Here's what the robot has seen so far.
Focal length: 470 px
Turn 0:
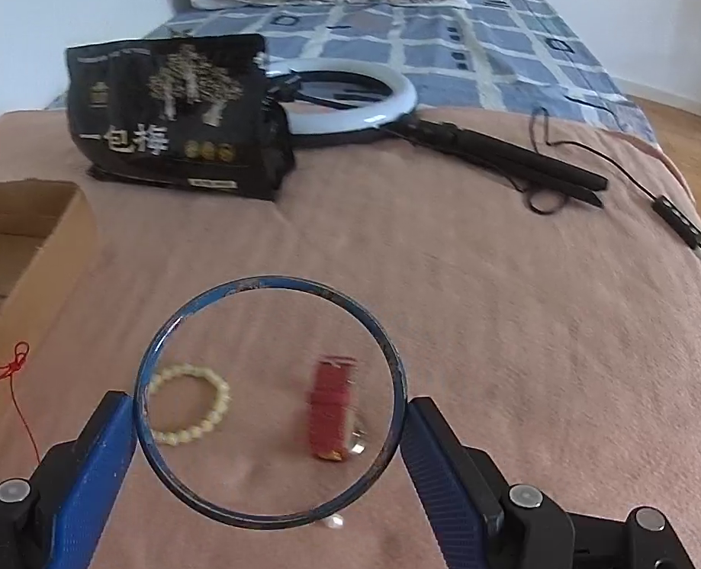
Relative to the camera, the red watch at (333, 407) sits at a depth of 0.23 m.
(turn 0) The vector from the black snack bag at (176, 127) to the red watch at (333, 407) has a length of 0.31 m.
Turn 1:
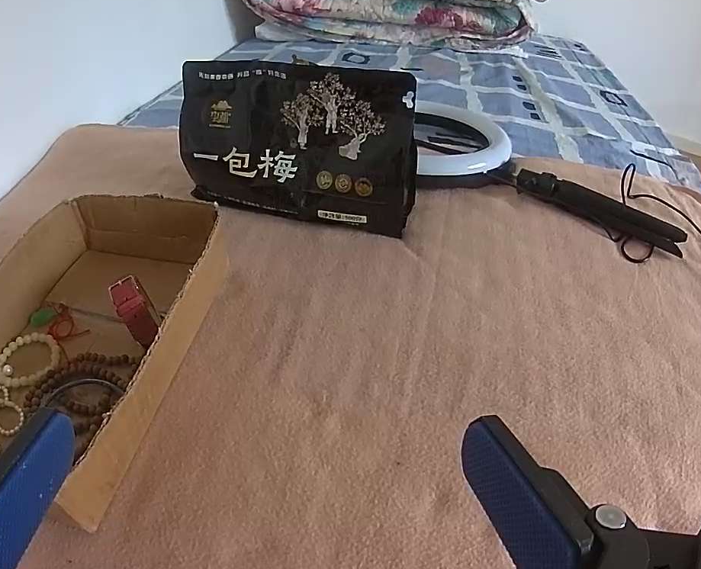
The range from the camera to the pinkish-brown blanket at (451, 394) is 0.31 m.
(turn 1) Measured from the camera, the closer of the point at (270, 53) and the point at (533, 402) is the point at (533, 402).
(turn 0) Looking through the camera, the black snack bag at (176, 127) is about 0.40 m away.
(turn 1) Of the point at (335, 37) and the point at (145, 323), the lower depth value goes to the point at (145, 323).
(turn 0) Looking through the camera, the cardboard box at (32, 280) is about 0.28 m away.
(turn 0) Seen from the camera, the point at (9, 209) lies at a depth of 0.37 m.
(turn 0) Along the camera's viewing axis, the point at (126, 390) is 0.28 m out.
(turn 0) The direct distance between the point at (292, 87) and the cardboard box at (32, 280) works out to 0.43 m.
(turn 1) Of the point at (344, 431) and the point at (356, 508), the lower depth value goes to the point at (356, 508).
